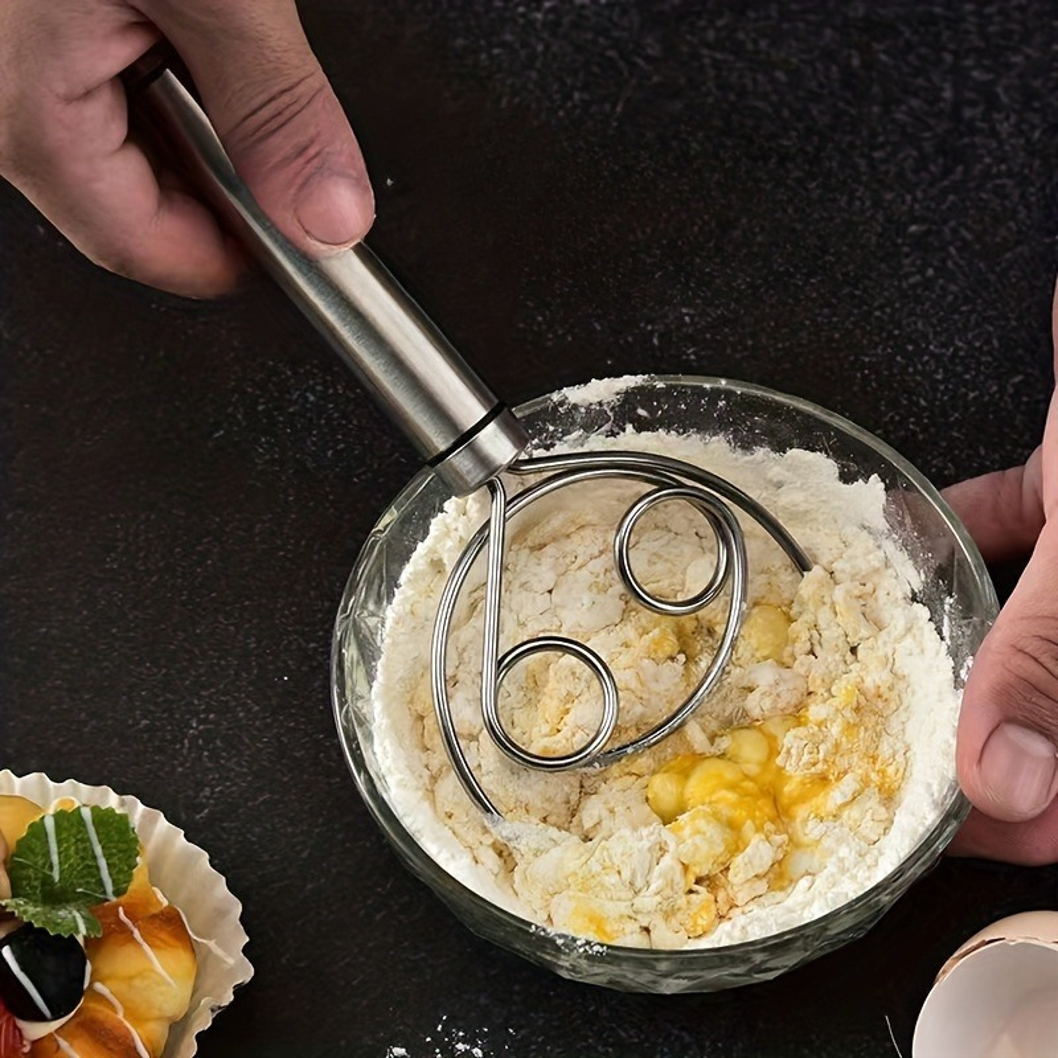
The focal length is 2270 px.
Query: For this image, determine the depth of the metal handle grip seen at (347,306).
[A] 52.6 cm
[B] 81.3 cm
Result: [A] 52.6 cm
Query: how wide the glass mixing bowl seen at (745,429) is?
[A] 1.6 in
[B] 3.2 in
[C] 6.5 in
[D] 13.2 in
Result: [C] 6.5 in
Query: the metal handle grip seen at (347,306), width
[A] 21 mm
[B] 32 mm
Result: [A] 21 mm
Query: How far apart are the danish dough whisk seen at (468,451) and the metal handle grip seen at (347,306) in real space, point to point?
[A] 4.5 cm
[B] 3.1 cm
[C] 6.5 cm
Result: [A] 4.5 cm
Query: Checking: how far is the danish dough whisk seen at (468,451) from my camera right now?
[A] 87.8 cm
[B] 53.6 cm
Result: [B] 53.6 cm
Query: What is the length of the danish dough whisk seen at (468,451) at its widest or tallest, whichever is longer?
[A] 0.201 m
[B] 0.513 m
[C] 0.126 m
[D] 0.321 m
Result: [A] 0.201 m
